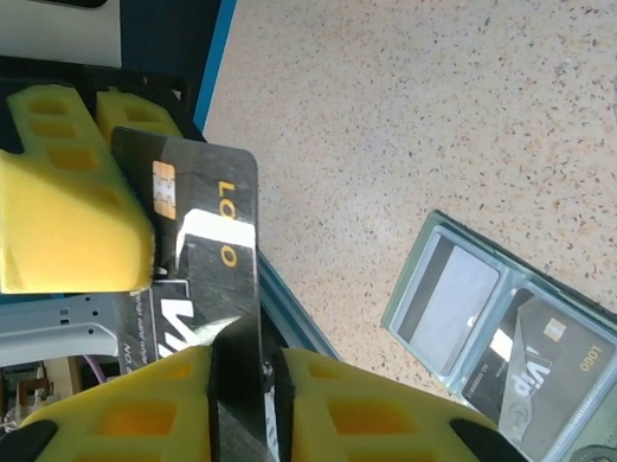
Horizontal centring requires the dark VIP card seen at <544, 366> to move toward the left.
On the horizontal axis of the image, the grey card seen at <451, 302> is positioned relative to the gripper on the right.
